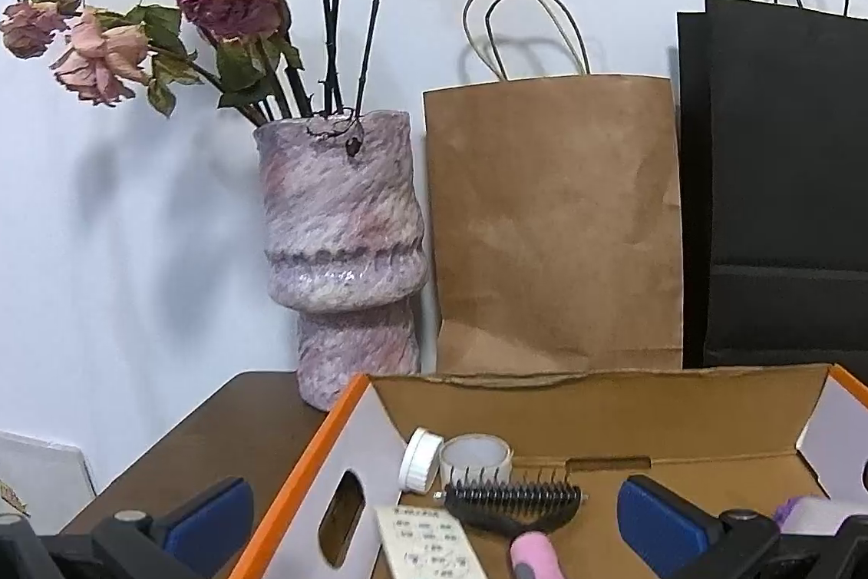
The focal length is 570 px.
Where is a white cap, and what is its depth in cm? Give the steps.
Location: (420, 457)
Edges: (409, 492), (431, 433)
Apparent size = sqrt((431 - 409)^2 + (492 - 433)^2) = 63 px
True size ≈ 3.9 cm
Depth = focal length * true size / apparent size = 570 * 3.9 / 63 = 35.3 cm
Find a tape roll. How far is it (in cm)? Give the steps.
Location: (476, 453)
Edges: (438, 461), (512, 456)
Apparent size = sqrt((512 - 438)^2 + (461 - 456)^2) = 74 px
True size ≈ 4.6 cm
Depth = focal length * true size / apparent size = 570 * 4.6 / 74 = 35.4 cm
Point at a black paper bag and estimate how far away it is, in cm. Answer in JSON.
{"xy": [831, 196], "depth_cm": 33.8}
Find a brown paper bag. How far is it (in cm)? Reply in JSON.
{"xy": [554, 227], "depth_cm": 43.1}
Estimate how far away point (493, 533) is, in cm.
31.3
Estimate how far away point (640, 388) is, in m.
0.35
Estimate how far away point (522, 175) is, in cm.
43.3
